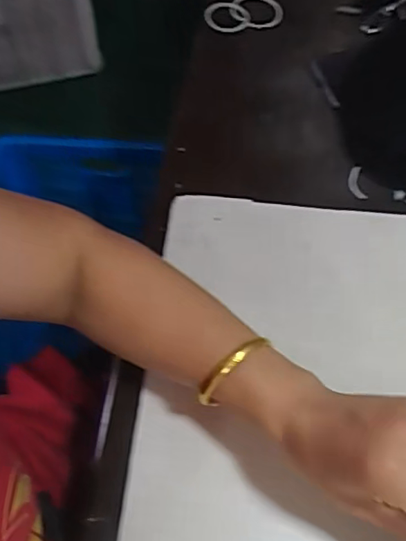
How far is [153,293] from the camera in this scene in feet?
1.206

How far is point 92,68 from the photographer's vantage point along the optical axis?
1.632 meters

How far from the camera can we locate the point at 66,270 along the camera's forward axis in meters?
0.354

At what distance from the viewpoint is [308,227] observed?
1.675 ft

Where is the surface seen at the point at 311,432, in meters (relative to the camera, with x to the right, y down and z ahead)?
(0.068, 0.101, 0.312)

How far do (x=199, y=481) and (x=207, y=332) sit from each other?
0.117 metres

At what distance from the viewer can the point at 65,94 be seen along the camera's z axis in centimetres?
162.5

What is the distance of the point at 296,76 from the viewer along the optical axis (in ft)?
2.074

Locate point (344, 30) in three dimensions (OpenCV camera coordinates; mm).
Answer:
(165, -268, 673)

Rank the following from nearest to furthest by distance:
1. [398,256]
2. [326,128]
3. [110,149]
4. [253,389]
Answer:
[253,389]
[398,256]
[326,128]
[110,149]

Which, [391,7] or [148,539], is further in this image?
[391,7]

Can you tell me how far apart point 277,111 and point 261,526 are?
0.425 m

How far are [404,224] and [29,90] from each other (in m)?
1.365

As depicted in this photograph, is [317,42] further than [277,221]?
Yes

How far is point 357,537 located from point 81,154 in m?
0.968

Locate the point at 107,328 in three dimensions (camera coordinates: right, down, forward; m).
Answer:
(-0.066, 0.042, 0.370)

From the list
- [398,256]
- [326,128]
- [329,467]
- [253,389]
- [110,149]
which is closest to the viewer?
[329,467]

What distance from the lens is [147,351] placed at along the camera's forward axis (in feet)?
1.210

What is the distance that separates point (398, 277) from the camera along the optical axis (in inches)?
18.77

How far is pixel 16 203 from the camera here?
363mm

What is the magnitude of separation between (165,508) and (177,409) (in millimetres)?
79

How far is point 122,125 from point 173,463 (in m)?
1.393

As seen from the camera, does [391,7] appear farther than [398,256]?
Yes
